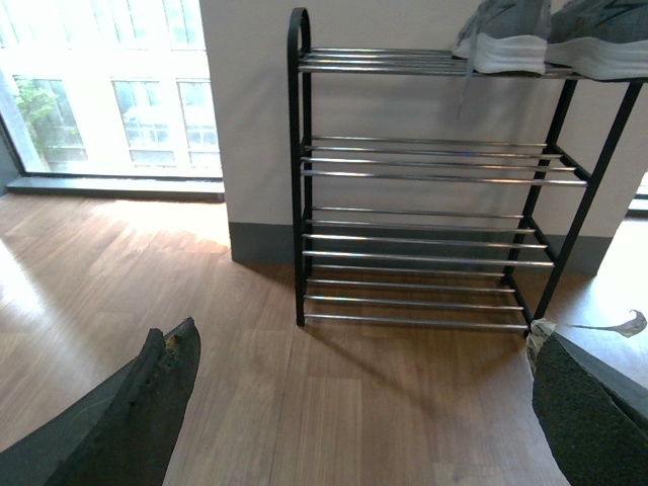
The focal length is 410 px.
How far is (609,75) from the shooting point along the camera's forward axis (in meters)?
0.47

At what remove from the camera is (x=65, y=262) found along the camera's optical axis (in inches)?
39.92

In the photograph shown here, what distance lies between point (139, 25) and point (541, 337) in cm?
141.0

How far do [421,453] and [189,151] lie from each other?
1165 millimetres

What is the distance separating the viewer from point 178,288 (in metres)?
0.92

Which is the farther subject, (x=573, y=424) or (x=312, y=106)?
(x=312, y=106)

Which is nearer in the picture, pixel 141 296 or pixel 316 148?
pixel 316 148

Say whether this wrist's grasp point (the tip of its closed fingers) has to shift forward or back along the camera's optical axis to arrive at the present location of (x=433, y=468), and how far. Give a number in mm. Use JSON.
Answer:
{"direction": "forward", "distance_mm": 475}

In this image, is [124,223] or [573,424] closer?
[573,424]

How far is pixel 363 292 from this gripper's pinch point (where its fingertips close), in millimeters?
808

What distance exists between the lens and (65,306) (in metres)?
0.88

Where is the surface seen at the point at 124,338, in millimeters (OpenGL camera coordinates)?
(-393, -177, -791)

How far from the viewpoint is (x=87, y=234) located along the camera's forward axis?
113.2 cm

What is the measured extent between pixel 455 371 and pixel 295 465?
32.2 cm

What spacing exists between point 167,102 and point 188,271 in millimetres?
634

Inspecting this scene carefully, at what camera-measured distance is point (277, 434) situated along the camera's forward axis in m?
0.62

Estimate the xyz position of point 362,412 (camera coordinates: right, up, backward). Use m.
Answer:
(0.064, -0.266, -0.654)

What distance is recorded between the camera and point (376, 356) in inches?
29.41

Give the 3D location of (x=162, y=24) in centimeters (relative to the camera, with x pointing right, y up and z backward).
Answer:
(-47.2, 65.5, -117.2)

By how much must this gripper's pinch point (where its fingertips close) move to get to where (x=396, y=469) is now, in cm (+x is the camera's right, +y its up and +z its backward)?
(9.6, -29.6, -47.5)

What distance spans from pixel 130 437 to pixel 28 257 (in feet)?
3.98

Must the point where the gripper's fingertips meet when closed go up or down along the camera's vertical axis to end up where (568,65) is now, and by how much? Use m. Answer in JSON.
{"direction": "up", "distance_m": 0.249}

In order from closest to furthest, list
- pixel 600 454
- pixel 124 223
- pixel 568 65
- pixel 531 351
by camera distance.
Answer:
1. pixel 600 454
2. pixel 531 351
3. pixel 568 65
4. pixel 124 223

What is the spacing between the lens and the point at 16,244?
1.09 metres

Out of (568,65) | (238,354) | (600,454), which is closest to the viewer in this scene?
(600,454)

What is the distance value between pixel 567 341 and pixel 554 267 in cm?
70.2

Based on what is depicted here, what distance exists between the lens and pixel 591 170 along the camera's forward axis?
0.83 m
